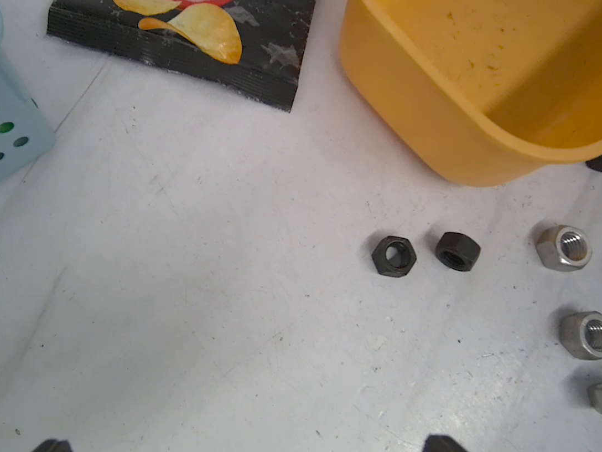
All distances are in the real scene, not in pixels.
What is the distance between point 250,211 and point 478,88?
0.17 meters

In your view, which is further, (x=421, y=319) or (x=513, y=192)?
(x=513, y=192)

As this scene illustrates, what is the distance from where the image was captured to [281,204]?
8.98 inches

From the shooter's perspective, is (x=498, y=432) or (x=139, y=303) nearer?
(x=139, y=303)

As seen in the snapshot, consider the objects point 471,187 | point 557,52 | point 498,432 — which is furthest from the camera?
point 557,52

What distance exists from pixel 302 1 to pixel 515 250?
0.20 m

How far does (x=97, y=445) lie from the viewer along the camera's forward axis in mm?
173

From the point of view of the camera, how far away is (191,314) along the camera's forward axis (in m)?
0.20

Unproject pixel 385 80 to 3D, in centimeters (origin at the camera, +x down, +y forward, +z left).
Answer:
(-7.4, 21.9, -4.4)

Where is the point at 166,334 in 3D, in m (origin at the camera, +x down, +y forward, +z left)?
(0.056, 0.195, 0.075)

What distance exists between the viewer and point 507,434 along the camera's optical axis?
23.0 cm

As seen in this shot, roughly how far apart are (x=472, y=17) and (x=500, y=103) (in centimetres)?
6.1

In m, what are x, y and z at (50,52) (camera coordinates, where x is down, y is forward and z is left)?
(-0.103, 0.214, 0.158)

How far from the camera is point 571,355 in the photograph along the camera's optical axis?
252mm

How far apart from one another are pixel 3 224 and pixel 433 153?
24.8 centimetres

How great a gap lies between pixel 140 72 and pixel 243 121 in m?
0.07

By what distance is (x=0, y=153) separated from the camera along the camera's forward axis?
174 millimetres

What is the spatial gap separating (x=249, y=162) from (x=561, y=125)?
0.19 m

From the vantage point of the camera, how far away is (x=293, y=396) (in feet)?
0.67

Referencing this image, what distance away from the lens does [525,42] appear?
291 millimetres

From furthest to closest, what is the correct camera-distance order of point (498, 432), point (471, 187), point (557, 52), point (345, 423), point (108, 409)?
point (557, 52) → point (471, 187) → point (498, 432) → point (345, 423) → point (108, 409)

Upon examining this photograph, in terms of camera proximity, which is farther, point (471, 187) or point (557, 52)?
point (557, 52)

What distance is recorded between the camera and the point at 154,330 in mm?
193
